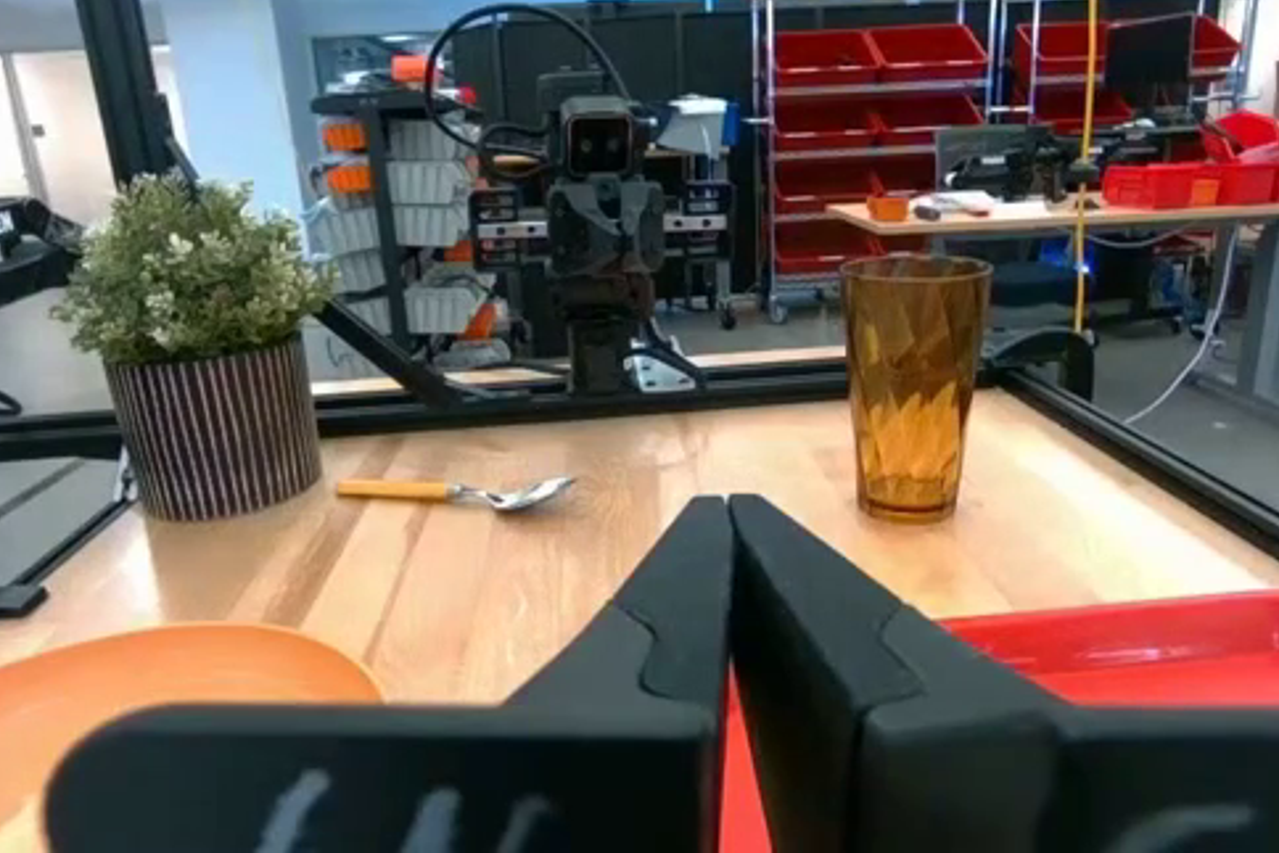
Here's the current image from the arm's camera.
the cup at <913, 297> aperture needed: 7.0 cm.
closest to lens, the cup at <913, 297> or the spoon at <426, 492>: The cup.
